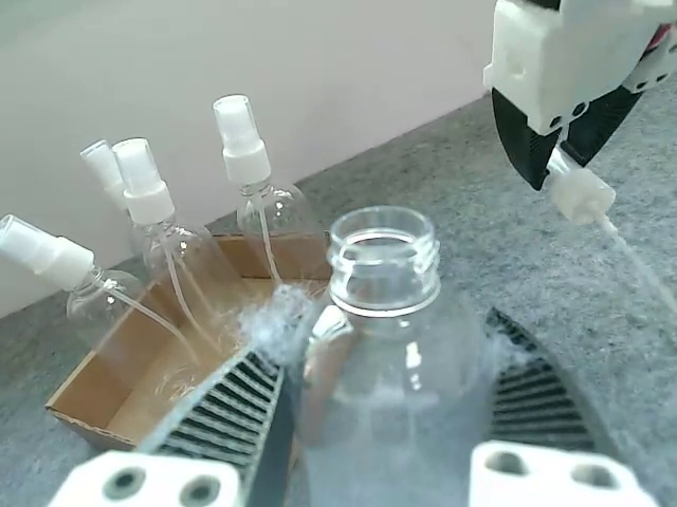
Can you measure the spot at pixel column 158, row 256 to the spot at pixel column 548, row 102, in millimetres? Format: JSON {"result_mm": 206}
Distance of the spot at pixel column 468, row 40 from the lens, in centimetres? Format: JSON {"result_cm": 43.3}
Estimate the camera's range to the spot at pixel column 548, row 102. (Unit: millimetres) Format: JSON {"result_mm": 164}
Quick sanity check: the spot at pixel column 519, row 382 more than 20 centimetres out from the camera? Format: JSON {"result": false}
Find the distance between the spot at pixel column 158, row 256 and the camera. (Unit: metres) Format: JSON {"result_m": 0.266}
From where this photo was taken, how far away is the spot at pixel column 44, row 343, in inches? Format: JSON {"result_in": 16.1}
